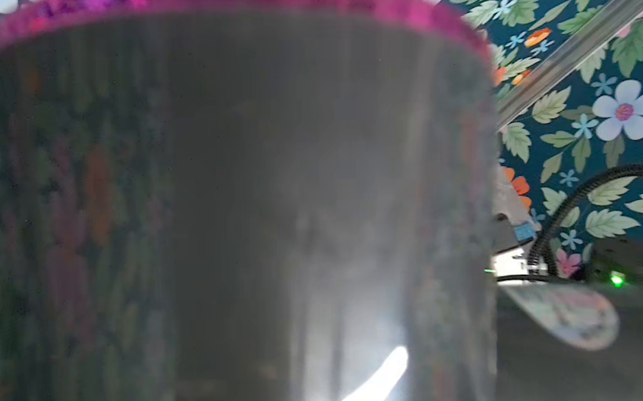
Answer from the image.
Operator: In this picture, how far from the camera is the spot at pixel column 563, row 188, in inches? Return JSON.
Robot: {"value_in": 33.7}
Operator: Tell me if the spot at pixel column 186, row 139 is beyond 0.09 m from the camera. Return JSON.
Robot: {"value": false}
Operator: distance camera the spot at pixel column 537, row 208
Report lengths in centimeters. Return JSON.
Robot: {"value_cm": 89.5}
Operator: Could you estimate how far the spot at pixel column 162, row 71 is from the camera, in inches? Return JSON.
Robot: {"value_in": 1.9}
